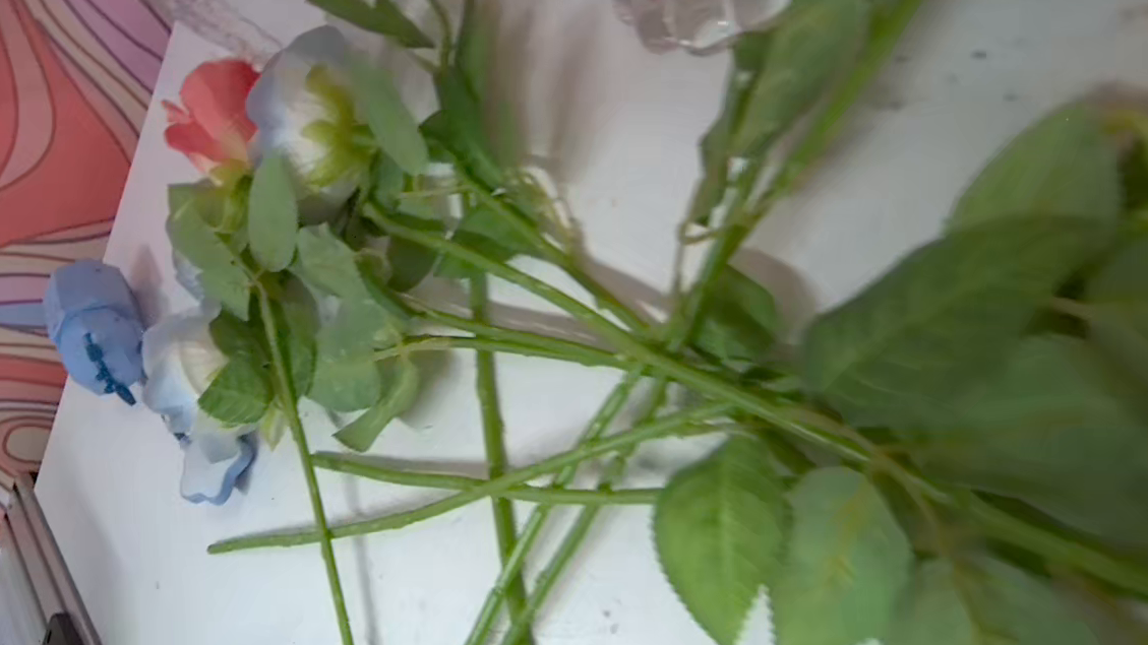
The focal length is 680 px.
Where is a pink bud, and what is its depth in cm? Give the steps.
Location: (214, 115)
Edges: (166, 114), (249, 118)
Size in the image = √((249 − 166)² + (118 − 114)²) = 83 px
Real size ≈ 4.3 cm
Depth = focal length × real size ÷ size in the image = 680 × 4.3 ÷ 83 = 35.2 cm
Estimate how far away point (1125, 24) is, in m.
0.166
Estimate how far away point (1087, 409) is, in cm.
13.7
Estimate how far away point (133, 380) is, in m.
0.502
